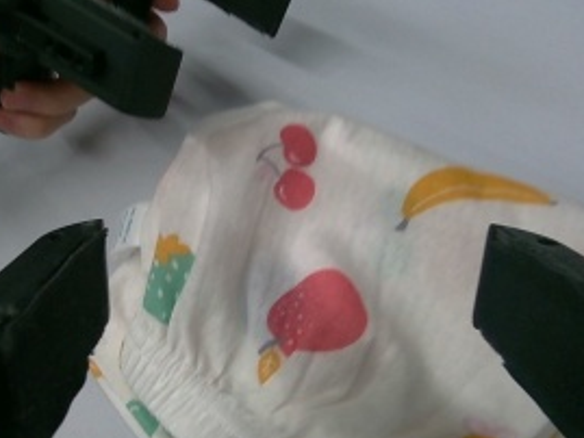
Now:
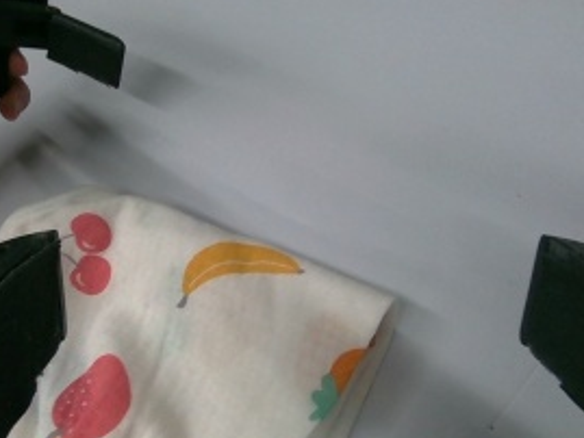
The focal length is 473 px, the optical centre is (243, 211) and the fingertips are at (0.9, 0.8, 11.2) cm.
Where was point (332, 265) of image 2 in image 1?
[581, 201]
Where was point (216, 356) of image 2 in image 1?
[447, 283]
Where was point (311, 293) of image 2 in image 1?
[571, 225]
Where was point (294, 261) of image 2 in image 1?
[541, 192]
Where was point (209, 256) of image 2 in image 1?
[438, 180]
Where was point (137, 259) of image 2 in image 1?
[347, 178]
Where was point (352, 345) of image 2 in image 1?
out of view
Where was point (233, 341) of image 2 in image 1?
[470, 268]
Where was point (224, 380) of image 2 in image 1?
[459, 308]
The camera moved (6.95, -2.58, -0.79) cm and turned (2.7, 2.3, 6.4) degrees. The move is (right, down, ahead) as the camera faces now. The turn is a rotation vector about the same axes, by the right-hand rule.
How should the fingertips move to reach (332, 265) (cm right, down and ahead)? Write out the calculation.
In image 1: (581, 201)
Lens distortion: small
Corrected for the turn = (581, 201) rotated by (-2.7, -2.3, -6.4) degrees = (551, 188)
Disparity in x = 551 - 332 = 219 px
Pixels from centre = 551 - 243 = 308 px
Depth = (focal length · move right - pixels from centre · move ahead) / disparity = (473 · 6.95 - 308 · (-0.79)) / 219 = (3287.35 - (-243.32)) / 219 = 3530.67 / 219 = 16.1 cm
Right of the camera = (x - centre x) · depth / focal length = (332 - 243) · 16.1 / 473 = 3.0 cm
Down from the camera = (y - centre y) · depth / focal length = (265 - 211) · 16.1 / 473 = 1.8 cm
From the fingertips = (right, down, depth) - fingertips = (3.0, 1.8, 16.1) - (0.9, 0.8, 11.2) = (2.1, 1.0, 4.9) cm
Would the fingertips close on that exact spot? no
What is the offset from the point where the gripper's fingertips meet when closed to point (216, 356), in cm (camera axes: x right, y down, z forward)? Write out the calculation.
In image 1: (447, 283)
Lens distortion: small
Corrected for the turn = (447, 283) rotated by (-2.7, -2.3, -6.4) degrees = (434, 283)
Disparity in x = 434 - 216 = 218 px
Pixels from centre = 434 - 243 = 191 px
Depth = (focal length · move right - pixels from centre · move ahead) / disparity = (473 · 6.95 - 191 · (-0.79)) / 218 = (3287.35 - (-150.89)) / 218 = 3438.24 / 218 = 15.8 cm
Right of the camera = (x - centre x) · depth / focal length = (216 - 243) · 15.8 / 473 = -0.9 cm
Down from the camera = (y - centre y) · depth / focal length = (356 - 211) · 15.8 / 473 = 4.8 cm
From the fingertips = (right, down, depth) - fingertips = (-0.9, 4.8, 15.8) - (0.9, 0.8, 11.2) = (-1.8, 4.0, 4.6) cm
Would the fingertips close on that exact spot? no
